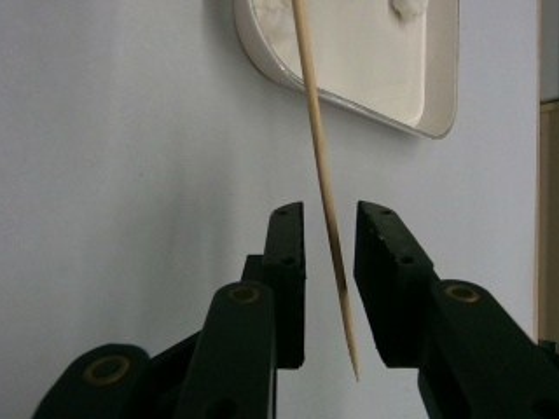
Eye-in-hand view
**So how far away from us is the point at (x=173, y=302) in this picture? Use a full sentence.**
The range from the camera to the point at (x=173, y=302) is 123 mm.

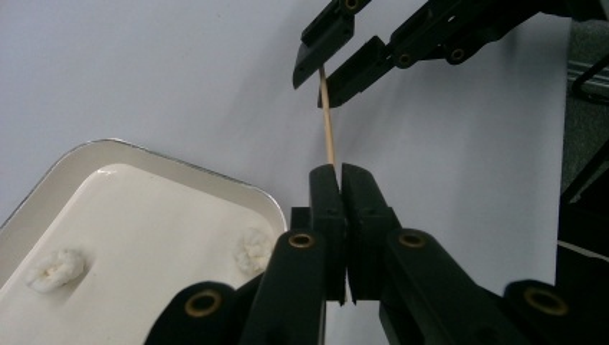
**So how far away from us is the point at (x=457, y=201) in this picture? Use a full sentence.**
The range from the camera to the point at (x=457, y=201) is 174 mm.

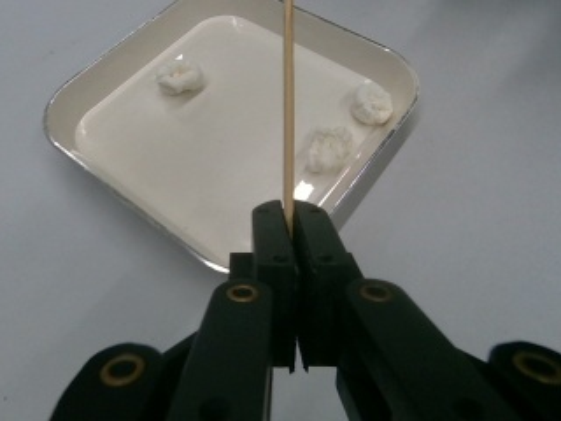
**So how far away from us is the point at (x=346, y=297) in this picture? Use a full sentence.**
The range from the camera to the point at (x=346, y=297) is 65 mm.

